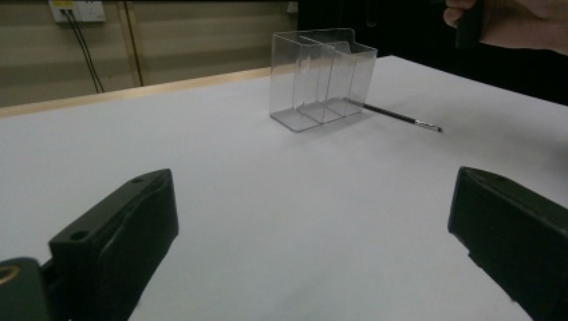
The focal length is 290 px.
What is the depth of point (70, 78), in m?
1.204
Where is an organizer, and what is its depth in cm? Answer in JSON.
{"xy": [322, 63], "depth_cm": 31.0}
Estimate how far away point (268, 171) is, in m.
0.275
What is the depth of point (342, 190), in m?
0.260
